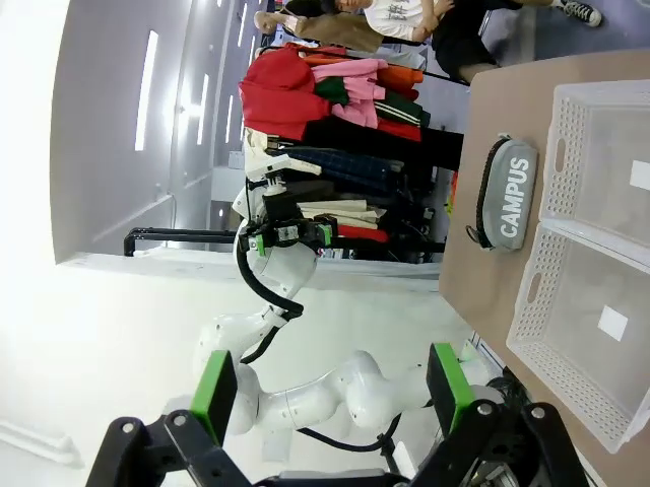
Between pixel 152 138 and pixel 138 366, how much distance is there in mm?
2155

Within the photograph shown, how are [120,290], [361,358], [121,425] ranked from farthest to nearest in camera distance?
[120,290]
[361,358]
[121,425]

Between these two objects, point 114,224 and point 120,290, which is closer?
point 120,290

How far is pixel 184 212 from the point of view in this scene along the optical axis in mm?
4438

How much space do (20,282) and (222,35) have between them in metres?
4.878

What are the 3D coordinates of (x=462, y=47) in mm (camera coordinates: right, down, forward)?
(656, -987, 1510)

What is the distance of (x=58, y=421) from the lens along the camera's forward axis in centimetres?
190.1

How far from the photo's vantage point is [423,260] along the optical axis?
266.6cm

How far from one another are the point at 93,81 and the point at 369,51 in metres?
2.125

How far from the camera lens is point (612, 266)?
1.345 feet

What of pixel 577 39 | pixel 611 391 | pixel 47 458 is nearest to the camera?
pixel 611 391

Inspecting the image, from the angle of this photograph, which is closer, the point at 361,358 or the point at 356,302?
the point at 361,358

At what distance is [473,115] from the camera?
0.824 meters

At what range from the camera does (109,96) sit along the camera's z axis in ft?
6.773

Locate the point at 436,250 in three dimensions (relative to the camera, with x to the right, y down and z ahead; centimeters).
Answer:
(72.3, -0.6, 237.5)

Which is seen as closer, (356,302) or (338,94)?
(338,94)

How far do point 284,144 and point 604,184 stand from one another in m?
1.599

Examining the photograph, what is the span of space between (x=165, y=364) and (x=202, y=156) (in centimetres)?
379.7

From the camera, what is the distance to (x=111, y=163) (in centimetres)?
230.1

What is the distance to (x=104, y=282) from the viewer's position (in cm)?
171.7

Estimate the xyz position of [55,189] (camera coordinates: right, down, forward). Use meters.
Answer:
(-1.492, -0.339, 1.615)

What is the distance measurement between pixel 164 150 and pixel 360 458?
329.0cm

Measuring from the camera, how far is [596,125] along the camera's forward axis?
1.421 feet
